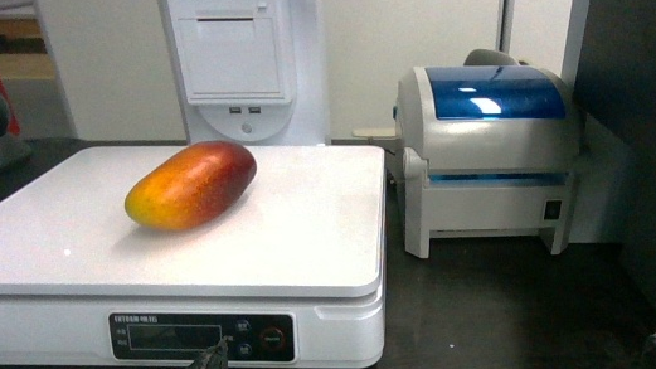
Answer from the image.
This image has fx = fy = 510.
The distance between the lens and the mango is 393 mm.
To line up with the mango, the gripper must shift left.
The white-and-blue printer sits 410 mm from the gripper's fingertips.
